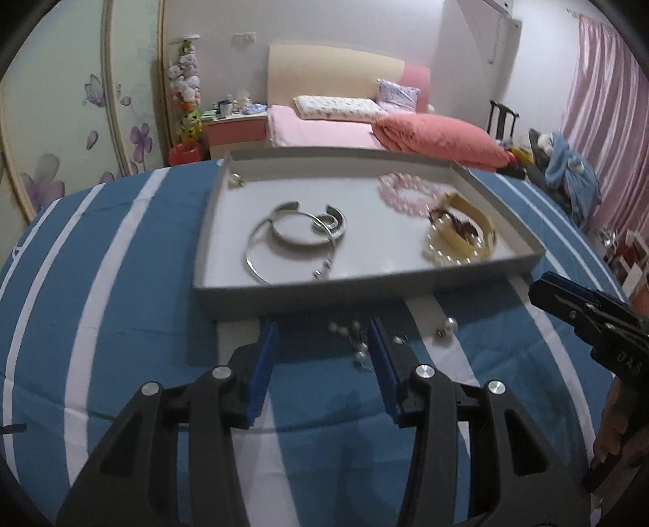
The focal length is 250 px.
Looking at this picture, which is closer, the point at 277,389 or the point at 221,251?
the point at 277,389

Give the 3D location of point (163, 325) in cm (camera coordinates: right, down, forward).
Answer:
(-10.8, 4.1, 13.9)

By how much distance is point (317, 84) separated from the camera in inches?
63.88

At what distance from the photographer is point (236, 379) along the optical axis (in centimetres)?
7.3

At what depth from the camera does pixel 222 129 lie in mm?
1503

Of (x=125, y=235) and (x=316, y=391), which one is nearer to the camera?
(x=316, y=391)

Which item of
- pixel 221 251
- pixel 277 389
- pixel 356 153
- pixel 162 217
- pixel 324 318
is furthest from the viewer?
pixel 356 153

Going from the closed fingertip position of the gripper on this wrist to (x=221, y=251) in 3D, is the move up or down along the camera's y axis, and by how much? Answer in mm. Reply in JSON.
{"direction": "up", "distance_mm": 45}

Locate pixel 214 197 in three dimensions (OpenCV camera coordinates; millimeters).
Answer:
(-94, -58, 194)

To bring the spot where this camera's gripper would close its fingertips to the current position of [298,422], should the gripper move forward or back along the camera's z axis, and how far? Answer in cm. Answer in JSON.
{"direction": "back", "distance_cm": 1.9}

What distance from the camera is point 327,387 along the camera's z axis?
5.03 inches

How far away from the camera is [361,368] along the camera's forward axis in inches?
5.39

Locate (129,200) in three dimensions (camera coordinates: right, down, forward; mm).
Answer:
(-245, -80, 237)

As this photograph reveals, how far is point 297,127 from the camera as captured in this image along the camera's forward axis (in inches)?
52.59

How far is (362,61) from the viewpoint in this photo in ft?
5.054

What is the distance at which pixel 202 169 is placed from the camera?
0.961 feet

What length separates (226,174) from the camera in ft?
0.811

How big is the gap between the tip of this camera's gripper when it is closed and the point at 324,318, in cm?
2.9

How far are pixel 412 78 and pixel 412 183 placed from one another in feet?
7.218

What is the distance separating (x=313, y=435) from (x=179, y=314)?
0.378ft

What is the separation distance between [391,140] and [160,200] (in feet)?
4.227

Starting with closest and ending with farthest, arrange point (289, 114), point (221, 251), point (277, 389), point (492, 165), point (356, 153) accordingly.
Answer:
point (277, 389) → point (221, 251) → point (356, 153) → point (492, 165) → point (289, 114)

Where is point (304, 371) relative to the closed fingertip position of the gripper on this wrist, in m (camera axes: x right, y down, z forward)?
(-0.011, 0.026, 0.002)

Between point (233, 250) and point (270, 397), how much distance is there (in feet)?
0.388

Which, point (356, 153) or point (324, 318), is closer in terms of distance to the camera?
point (324, 318)

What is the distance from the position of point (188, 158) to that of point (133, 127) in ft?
1.694

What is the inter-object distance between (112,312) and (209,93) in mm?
2106
